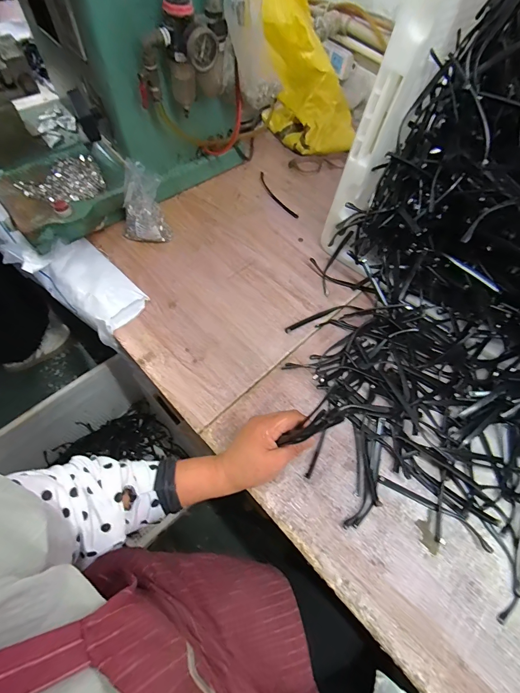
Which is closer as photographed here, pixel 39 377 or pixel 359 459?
pixel 359 459

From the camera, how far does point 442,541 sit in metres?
0.39

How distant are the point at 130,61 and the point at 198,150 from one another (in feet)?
0.59

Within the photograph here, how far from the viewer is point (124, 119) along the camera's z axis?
498 mm

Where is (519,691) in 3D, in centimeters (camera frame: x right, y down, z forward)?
(26.2, 34.9, 34.1)

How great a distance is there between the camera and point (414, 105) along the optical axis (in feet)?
1.40

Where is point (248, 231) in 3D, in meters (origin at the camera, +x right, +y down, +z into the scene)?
(-0.020, -0.206, 0.601)

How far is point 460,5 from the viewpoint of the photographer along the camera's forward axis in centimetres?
35.8

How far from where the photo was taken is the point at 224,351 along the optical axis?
489 mm

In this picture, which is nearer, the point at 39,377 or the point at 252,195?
the point at 252,195

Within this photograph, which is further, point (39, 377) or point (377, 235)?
point (39, 377)

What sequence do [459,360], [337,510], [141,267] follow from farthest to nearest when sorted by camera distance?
1. [141,267]
2. [459,360]
3. [337,510]

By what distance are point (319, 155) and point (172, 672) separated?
31.89 inches

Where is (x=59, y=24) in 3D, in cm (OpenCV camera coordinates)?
(-27.5, -44.3, 46.4)

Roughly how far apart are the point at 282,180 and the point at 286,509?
59.9cm

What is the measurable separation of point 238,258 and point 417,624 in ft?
1.75

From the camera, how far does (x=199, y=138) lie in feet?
1.96

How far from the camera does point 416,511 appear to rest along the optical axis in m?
0.41

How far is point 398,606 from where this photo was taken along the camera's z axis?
365 mm

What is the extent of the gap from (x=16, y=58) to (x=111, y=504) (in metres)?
0.65

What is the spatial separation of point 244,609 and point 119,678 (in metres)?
0.26

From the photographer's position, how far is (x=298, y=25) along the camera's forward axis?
0.62m

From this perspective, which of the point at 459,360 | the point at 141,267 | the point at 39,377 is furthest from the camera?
the point at 39,377
